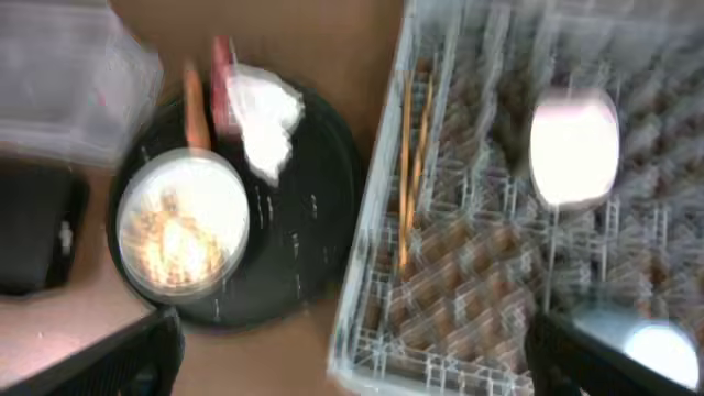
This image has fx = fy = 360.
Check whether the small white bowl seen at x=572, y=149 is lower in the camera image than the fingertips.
No.
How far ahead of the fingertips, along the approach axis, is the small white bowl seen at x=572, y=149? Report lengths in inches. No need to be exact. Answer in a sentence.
Moving straight along its axis, the tool tip reaches the level of the small white bowl seen at x=572, y=149 after 11 inches.
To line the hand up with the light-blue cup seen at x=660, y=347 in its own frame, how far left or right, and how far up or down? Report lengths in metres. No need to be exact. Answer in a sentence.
The sideways and vertical offset from the gripper's axis to the light-blue cup seen at x=660, y=347 is 0.28 metres right and 0.19 metres down.
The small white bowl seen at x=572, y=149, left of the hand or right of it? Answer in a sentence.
The lateral correction needed for the small white bowl seen at x=572, y=149 is to the right.
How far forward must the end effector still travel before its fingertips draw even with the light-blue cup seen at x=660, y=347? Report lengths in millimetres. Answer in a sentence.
The approach-axis offset between the TCP and the light-blue cup seen at x=660, y=347 is 165 millimetres.
